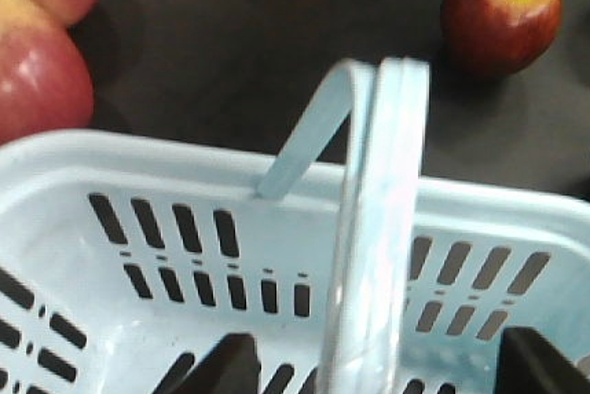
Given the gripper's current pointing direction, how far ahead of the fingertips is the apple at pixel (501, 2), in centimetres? 33.2 centimetres.
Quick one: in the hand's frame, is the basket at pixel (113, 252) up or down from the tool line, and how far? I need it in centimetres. Down: 6.3 centimetres.
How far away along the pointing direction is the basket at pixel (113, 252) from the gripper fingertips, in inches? 7.4 inches.
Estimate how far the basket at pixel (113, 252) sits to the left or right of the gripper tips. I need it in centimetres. Left: 12.0 centimetres.
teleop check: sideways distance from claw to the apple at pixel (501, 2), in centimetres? Right: 8.0 centimetres.
